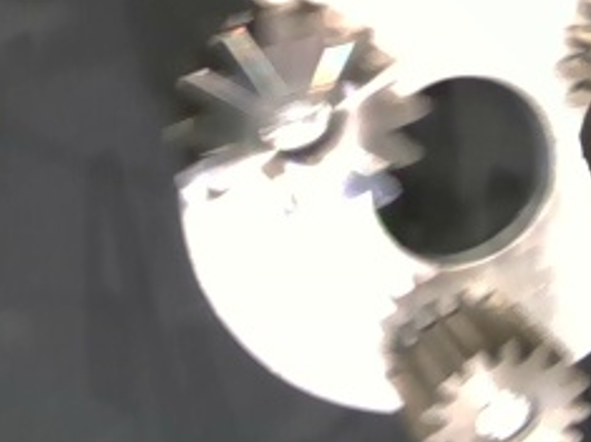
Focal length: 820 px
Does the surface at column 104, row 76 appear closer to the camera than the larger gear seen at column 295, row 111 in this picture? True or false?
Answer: False
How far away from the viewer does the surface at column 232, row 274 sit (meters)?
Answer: Approx. 0.213 meters
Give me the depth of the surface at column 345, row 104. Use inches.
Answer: Approx. 6.5 inches
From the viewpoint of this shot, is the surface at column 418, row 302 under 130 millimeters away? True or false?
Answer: False
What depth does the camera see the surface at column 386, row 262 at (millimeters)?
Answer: Approx. 219 millimeters
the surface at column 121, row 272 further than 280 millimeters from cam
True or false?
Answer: False
